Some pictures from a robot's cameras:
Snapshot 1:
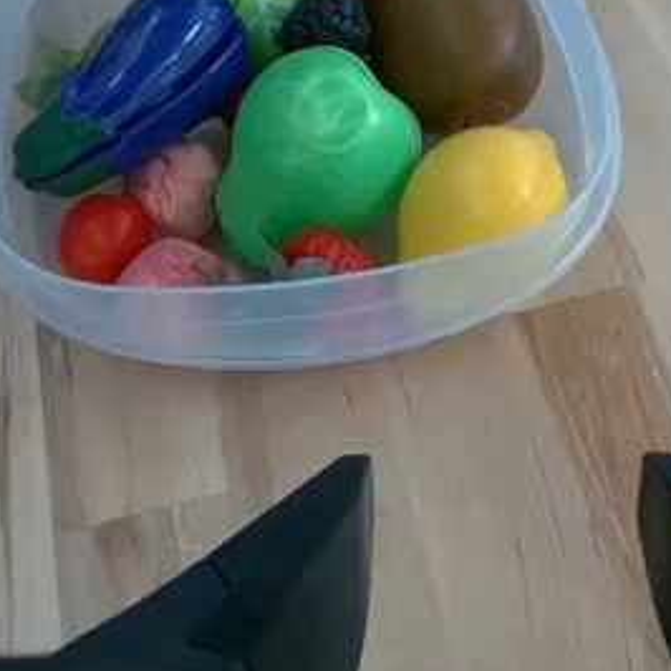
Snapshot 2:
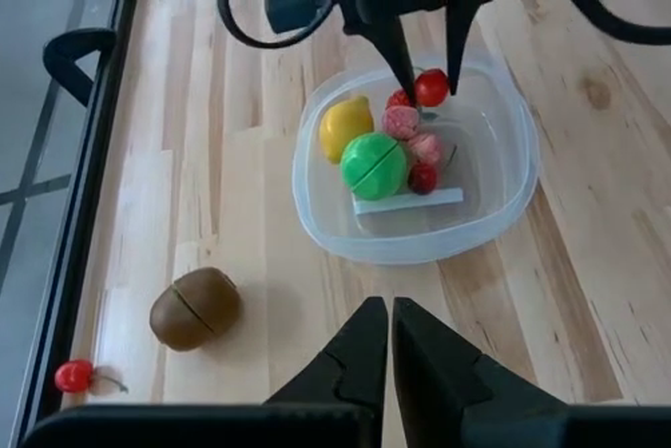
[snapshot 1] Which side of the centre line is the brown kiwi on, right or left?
right
